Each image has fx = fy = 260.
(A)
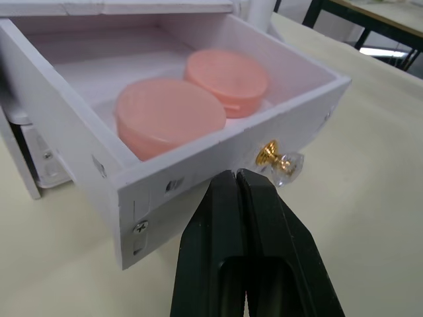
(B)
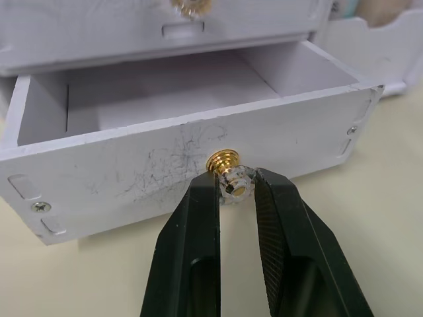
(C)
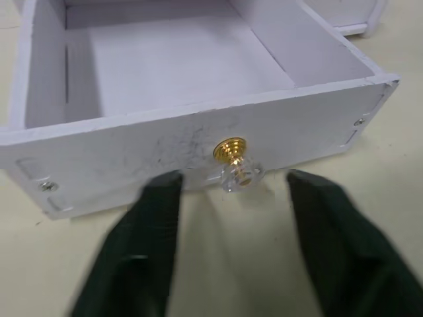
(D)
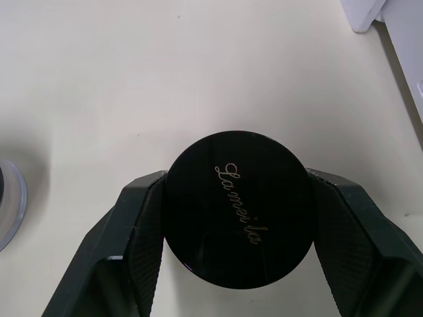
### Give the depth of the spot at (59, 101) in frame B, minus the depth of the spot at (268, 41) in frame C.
-1.6 inches.

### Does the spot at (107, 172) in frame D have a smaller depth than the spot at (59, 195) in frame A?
Yes.

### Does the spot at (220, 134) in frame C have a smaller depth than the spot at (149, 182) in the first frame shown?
No.

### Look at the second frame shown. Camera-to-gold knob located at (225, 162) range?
3.9 inches.

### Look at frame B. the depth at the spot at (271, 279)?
2.7 inches.

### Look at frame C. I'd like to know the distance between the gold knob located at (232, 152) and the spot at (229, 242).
1.6 inches.

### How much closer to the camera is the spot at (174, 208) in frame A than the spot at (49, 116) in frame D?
1.8 inches.

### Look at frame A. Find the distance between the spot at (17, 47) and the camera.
3.9 inches.

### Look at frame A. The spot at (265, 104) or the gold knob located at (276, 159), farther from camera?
The spot at (265, 104).

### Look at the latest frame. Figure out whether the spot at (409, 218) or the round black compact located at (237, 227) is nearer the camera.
The round black compact located at (237, 227).

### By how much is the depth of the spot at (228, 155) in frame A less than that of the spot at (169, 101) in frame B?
3.0 inches.

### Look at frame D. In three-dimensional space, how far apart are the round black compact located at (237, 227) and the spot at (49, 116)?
4.5 inches.

